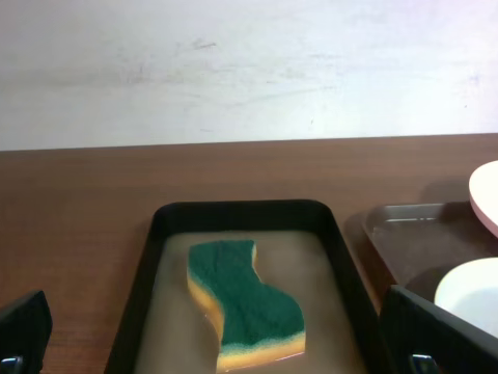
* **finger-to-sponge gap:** 17.5 centimetres
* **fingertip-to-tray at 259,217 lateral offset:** right: 4.7 centimetres
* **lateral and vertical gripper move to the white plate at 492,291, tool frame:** right: 24.7 centimetres, down: 14.3 centimetres
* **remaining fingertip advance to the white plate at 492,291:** 15.8 centimetres
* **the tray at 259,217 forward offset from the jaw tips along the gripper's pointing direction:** 25.4 centimetres
